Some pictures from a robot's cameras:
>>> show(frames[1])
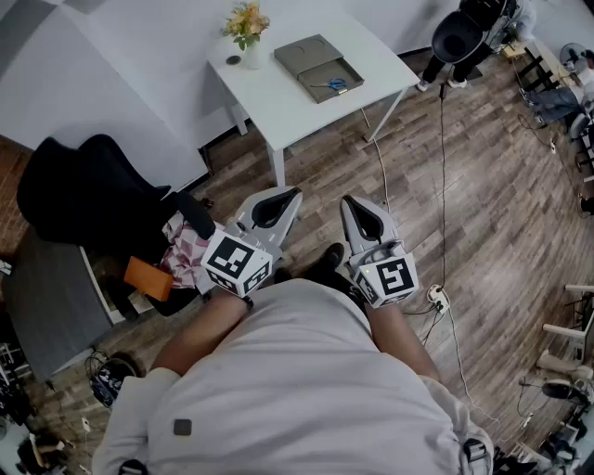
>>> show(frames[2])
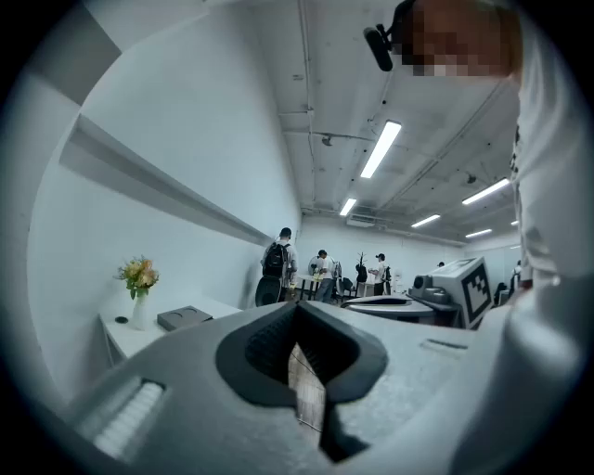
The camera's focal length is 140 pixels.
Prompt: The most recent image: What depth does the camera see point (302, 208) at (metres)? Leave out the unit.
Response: 4.74

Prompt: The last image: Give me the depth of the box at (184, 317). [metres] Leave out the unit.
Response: 0.55

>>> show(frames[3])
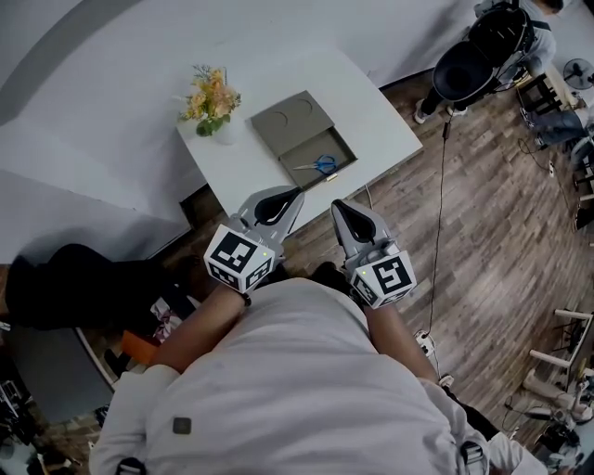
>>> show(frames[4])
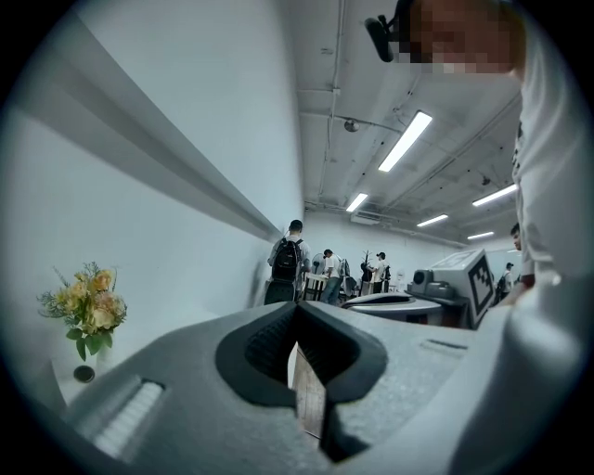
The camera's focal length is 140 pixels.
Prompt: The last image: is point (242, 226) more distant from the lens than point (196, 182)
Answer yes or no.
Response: yes

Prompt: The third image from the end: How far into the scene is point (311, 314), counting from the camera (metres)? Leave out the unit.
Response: 0.09

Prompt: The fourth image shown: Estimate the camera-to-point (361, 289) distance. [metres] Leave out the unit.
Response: 3.90

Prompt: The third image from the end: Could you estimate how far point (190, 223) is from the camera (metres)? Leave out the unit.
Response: 0.85

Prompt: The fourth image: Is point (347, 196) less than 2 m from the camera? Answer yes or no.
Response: no

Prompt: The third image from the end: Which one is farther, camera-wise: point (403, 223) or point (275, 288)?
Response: point (403, 223)

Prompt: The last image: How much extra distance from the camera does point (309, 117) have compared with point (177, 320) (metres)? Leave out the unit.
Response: 1.12

